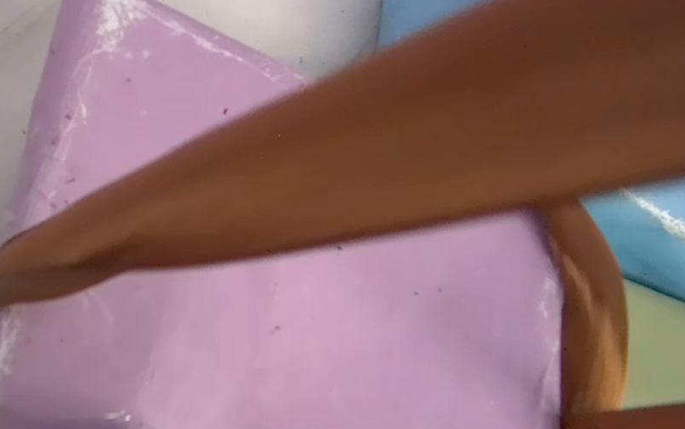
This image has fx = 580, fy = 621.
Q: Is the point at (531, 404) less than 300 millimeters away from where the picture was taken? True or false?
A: True
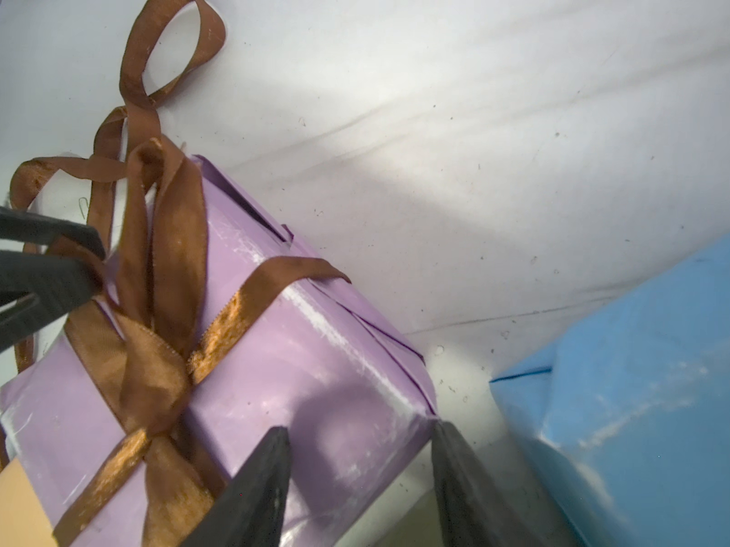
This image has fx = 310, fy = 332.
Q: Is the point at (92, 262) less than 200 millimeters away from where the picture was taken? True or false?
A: True
